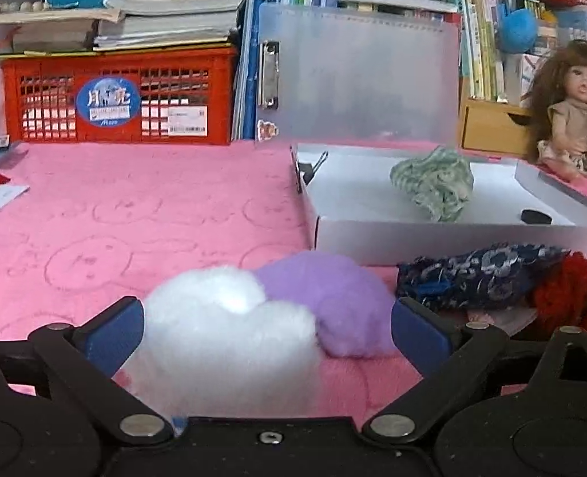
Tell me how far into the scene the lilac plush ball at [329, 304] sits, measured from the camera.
Roughly 19.8 centimeters.
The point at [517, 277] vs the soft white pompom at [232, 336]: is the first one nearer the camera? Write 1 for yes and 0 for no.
0
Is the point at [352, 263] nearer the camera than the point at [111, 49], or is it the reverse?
The point at [352, 263].
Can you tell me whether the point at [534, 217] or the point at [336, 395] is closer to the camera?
The point at [336, 395].
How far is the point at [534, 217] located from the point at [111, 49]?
Roughly 58.7 centimeters.
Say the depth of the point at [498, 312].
Roughly 21.5 centimeters.
